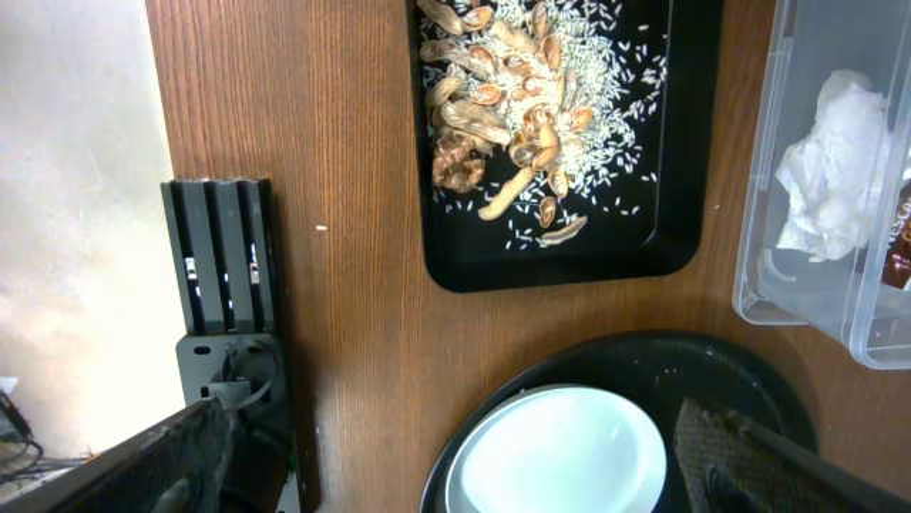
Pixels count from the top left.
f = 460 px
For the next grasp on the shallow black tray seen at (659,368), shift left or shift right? Right.
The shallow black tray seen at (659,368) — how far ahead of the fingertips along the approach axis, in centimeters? 22.9 cm.
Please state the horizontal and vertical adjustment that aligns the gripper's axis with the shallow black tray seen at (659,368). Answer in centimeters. 16.7 cm to the right / 17.5 cm down.
